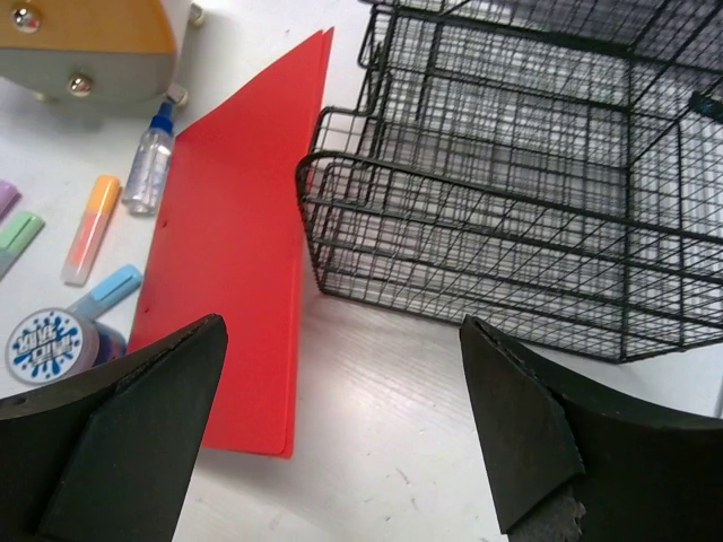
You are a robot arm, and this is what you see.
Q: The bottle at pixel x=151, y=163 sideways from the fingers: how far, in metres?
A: left by 0.226 meters
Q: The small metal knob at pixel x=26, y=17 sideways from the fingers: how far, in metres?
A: left by 0.280 meters
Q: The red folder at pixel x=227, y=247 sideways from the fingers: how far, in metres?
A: left by 0.097 meters
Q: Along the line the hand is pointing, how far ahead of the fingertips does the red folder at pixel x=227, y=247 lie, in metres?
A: 0.149 meters
